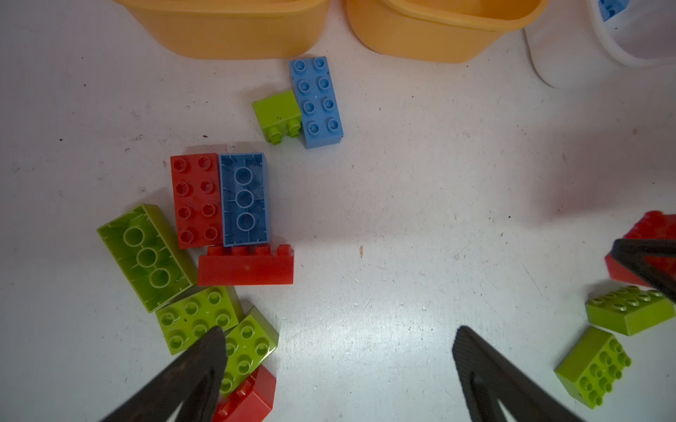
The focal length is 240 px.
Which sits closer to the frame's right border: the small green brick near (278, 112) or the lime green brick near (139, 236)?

the small green brick

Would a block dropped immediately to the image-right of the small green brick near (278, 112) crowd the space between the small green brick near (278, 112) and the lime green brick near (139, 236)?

no

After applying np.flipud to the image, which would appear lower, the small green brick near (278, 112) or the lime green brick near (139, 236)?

the small green brick

